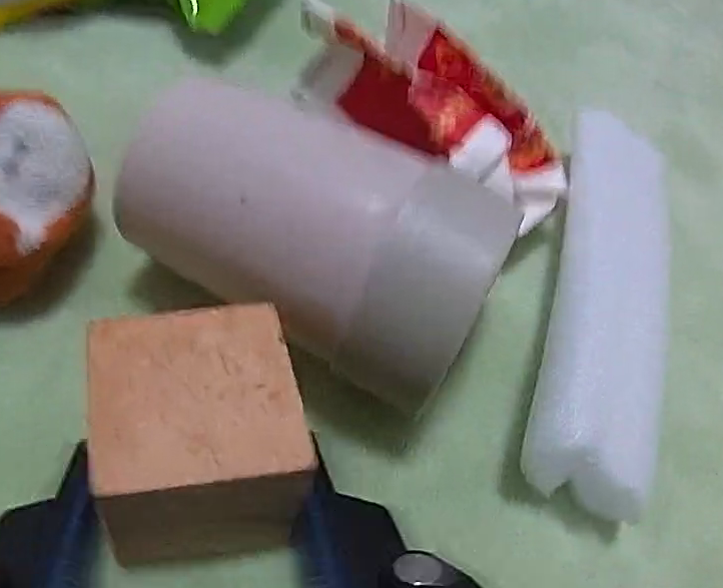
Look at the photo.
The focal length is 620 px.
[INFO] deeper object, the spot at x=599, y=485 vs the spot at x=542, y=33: the spot at x=542, y=33
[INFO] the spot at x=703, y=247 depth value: 180 millimeters
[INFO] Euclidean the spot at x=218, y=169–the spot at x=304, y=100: 81 millimeters
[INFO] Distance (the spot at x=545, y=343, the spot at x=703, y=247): 90 millimeters
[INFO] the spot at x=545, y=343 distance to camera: 134 millimeters
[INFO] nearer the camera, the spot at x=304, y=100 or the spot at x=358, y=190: the spot at x=358, y=190
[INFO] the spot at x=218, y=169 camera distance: 115 millimeters
